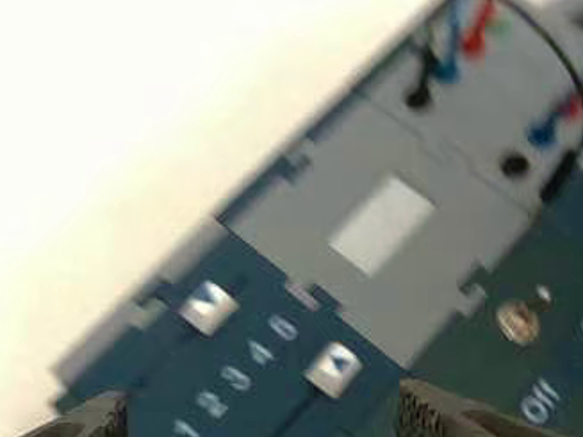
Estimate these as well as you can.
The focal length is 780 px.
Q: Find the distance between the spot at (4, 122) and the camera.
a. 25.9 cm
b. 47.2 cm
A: b.
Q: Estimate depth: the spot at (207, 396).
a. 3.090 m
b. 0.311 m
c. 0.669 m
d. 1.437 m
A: b.
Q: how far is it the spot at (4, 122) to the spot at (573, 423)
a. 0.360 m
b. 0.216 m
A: a.
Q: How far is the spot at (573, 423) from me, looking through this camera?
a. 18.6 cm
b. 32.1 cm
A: b.
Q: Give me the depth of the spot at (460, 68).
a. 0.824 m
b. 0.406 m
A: b.
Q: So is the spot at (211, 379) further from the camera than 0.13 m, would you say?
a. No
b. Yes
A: b.
